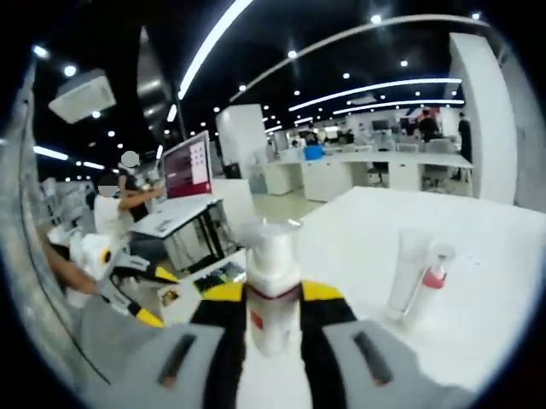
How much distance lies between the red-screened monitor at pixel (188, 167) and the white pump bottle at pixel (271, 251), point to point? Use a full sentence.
The distance from the red-screened monitor at pixel (188, 167) to the white pump bottle at pixel (271, 251) is 0.66 meters.
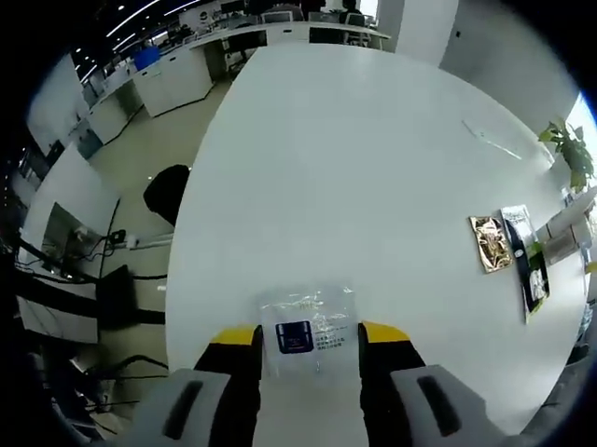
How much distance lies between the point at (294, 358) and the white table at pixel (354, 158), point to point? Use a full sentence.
The distance from the point at (294, 358) to the white table at pixel (354, 158) is 0.18 meters.
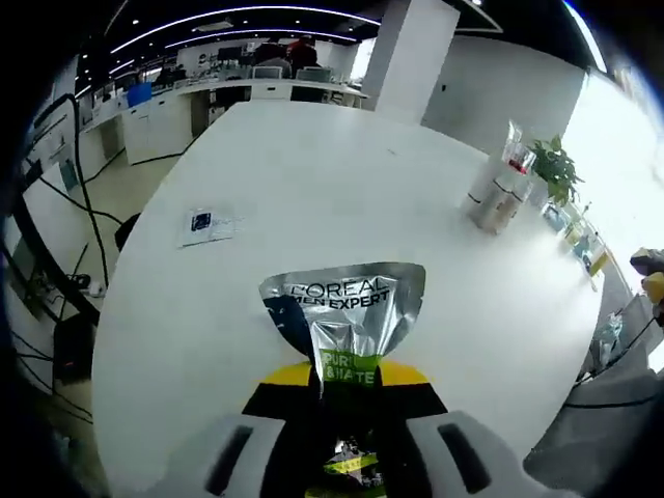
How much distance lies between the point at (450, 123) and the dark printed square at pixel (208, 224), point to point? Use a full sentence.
The distance from the point at (450, 123) to the dark printed square at pixel (208, 224) is 3.44 meters.
